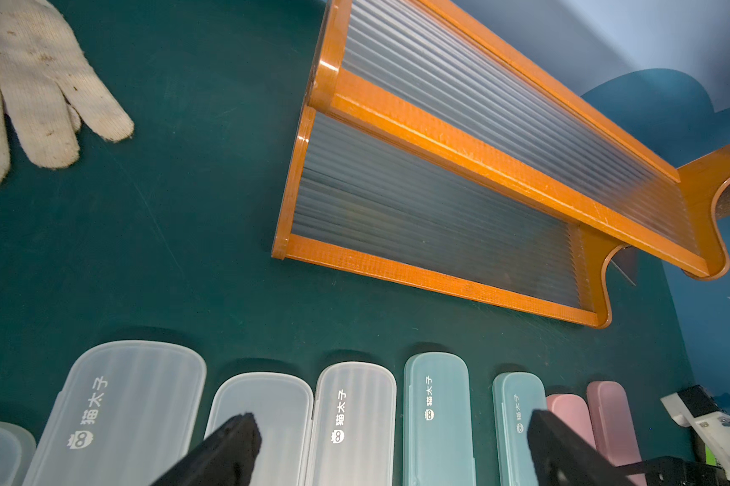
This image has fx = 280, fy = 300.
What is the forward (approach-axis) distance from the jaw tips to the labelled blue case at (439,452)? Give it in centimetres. 9.9 cm
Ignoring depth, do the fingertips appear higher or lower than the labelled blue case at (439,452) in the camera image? higher
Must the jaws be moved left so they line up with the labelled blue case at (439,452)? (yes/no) no
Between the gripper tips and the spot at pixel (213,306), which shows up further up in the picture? the spot at pixel (213,306)
